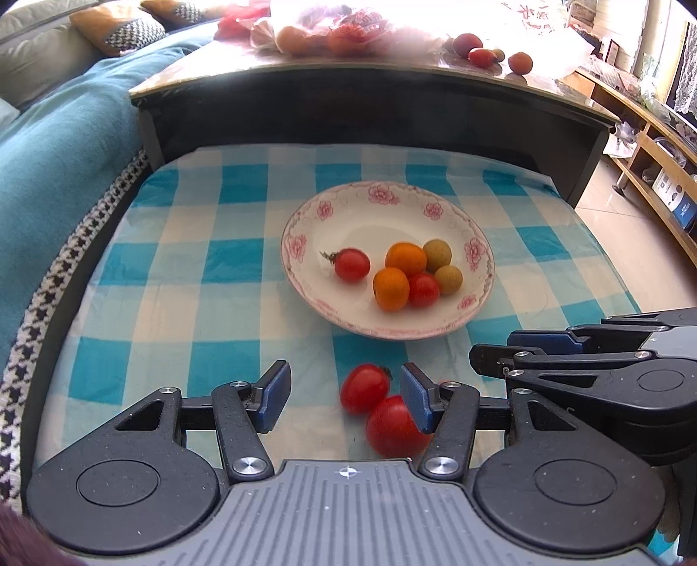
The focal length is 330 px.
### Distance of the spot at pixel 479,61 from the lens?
30.3 centimeters.

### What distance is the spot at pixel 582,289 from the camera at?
Around 28.1 centimeters.

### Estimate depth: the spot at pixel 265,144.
About 34.1 centimeters.

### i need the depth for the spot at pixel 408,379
Close to 12.7 centimeters.

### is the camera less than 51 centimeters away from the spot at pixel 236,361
Yes

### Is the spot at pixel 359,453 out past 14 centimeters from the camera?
Yes

